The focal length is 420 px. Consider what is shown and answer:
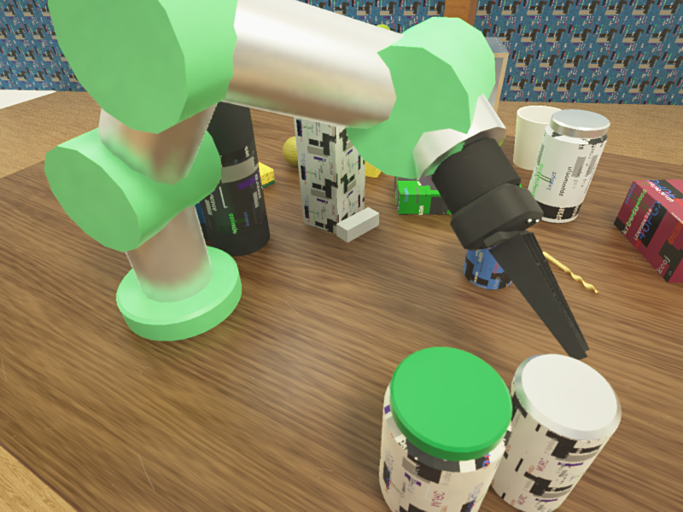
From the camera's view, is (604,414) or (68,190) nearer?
(604,414)

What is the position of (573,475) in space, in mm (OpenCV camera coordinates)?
(159, 151, 290)

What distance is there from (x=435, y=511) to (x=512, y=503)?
82 millimetres

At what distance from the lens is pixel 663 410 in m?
0.40

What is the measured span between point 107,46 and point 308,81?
0.13m

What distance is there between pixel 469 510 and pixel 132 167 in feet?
1.24

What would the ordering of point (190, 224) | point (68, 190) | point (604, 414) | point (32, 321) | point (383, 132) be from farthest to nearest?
point (32, 321) → point (190, 224) → point (68, 190) → point (383, 132) → point (604, 414)

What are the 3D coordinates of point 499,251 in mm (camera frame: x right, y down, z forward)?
(122, -4, 328)

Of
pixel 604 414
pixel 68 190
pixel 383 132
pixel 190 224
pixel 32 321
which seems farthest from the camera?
pixel 32 321

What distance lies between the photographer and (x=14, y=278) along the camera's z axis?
57.3cm

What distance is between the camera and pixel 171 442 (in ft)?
1.27

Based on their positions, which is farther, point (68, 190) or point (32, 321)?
point (32, 321)

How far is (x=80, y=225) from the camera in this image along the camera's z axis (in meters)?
0.42

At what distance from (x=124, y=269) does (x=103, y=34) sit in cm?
38.7

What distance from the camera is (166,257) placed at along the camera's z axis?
1.454 feet

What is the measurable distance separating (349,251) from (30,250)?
1.546 ft

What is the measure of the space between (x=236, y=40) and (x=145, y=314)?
1.029 feet

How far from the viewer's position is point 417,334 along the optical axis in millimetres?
480

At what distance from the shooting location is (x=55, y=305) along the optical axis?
1.743 ft

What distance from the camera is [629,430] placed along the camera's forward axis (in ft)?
1.26

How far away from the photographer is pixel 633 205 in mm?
592

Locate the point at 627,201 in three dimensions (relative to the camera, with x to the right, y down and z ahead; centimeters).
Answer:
(41.0, -7.8, 60.6)

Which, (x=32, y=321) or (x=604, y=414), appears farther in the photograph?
(x=32, y=321)
